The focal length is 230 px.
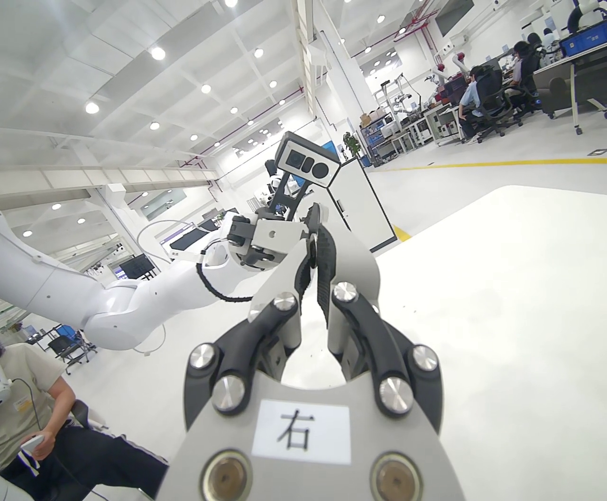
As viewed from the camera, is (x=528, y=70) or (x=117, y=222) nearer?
(x=528, y=70)

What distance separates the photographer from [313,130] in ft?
19.824

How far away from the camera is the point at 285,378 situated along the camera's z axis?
0.377 meters

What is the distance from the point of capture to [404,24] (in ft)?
17.968

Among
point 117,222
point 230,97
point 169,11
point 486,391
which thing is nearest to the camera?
point 486,391

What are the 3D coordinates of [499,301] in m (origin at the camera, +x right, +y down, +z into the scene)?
(0.240, 0.078, 0.264)

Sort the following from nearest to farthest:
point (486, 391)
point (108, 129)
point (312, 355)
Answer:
point (486, 391), point (312, 355), point (108, 129)

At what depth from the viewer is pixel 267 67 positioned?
467.6cm

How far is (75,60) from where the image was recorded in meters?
2.350

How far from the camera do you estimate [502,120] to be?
3.477 m

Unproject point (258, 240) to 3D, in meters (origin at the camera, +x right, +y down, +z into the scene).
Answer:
(-0.046, 0.002, 0.225)

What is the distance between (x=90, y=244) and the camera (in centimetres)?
512.9

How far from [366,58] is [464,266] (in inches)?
286.26

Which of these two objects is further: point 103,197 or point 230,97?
point 230,97

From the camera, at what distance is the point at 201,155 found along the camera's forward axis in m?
6.224

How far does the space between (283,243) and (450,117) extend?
5.400 m

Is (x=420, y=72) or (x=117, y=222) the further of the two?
(x=420, y=72)

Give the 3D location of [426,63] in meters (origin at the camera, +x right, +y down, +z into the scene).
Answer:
(3.170, -4.581, 5.593)

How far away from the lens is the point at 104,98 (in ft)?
10.211

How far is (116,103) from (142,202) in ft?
9.925

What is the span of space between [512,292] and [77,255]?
7319 mm

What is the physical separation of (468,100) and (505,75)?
0.711 meters

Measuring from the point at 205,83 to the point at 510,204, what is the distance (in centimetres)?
526.2
